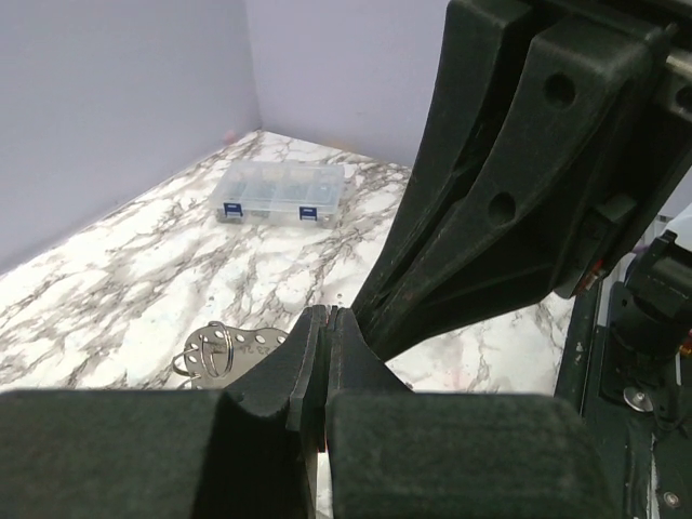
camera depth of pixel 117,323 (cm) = 51.9
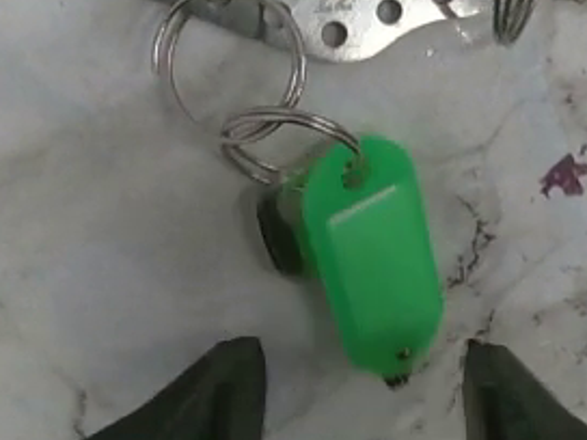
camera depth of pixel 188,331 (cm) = 15.5
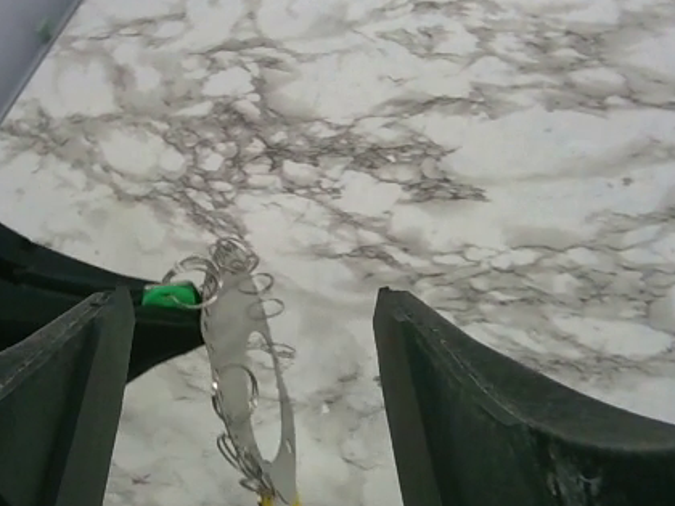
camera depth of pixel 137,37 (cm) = 70.4
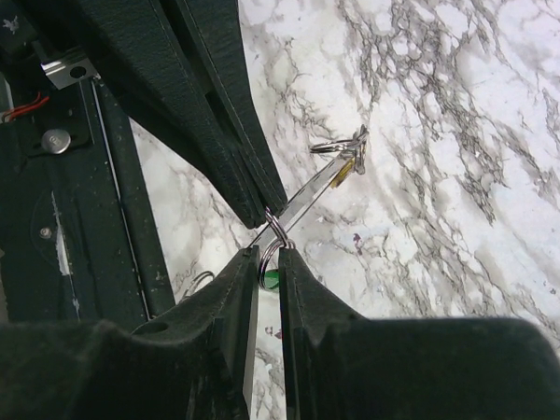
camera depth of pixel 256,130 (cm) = 11.8
